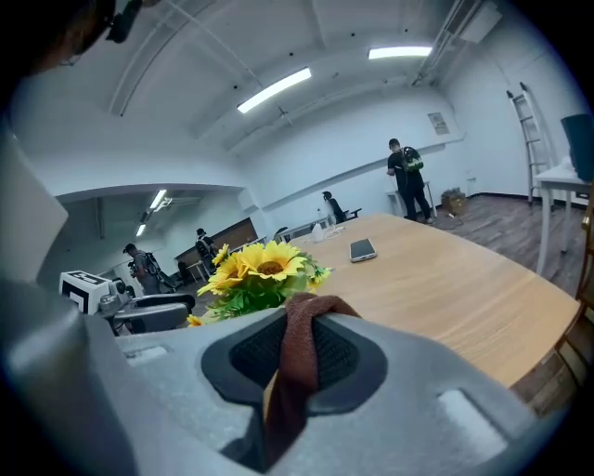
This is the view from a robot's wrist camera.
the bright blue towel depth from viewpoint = Not found
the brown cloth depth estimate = 0.09m
